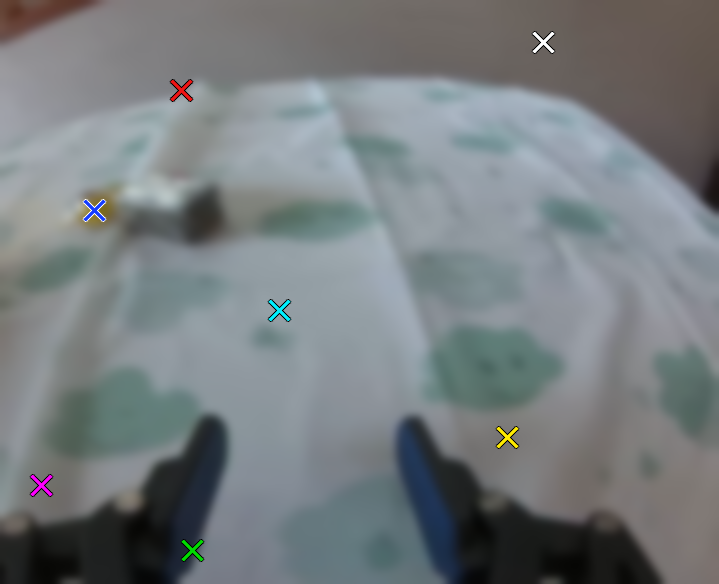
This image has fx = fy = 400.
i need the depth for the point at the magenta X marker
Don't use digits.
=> one hundred six millimetres
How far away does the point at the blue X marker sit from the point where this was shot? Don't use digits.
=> two hundred seventeen millimetres
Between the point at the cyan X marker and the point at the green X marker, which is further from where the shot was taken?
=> the point at the cyan X marker
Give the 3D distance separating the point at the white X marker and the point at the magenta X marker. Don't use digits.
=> one thousand four hundred eighty-six millimetres
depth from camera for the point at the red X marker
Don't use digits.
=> one thousand four millimetres
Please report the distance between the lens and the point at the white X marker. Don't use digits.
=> one thousand thirty millimetres
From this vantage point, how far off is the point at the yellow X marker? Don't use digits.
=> one hundred thirty-eight millimetres
